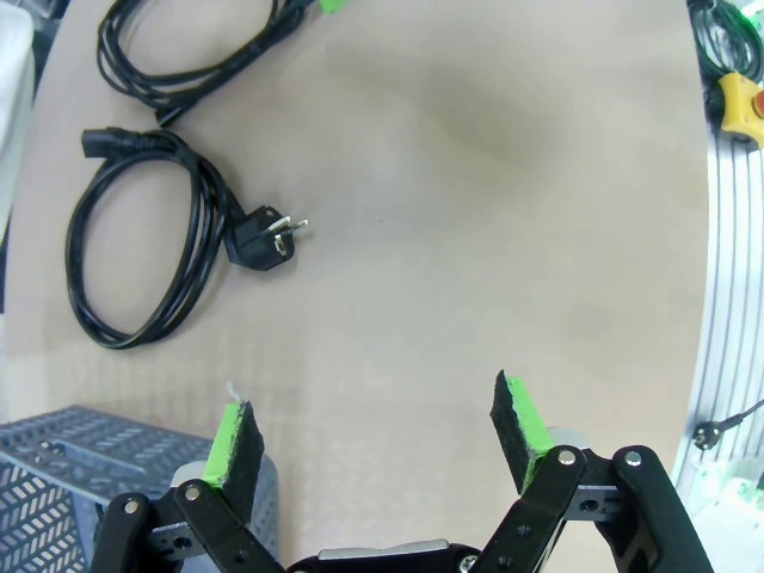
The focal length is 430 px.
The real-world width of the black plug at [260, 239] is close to 43 mm.
